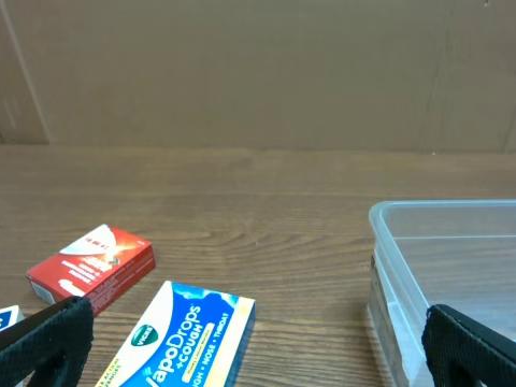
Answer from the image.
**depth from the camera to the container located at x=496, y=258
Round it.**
About 13 inches

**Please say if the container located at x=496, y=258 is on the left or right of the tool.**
Right

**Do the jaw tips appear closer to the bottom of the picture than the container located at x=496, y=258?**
Yes

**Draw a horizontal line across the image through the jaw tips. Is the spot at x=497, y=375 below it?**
Yes

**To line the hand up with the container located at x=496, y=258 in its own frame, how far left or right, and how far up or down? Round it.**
Right by 9 inches, down by 5 inches

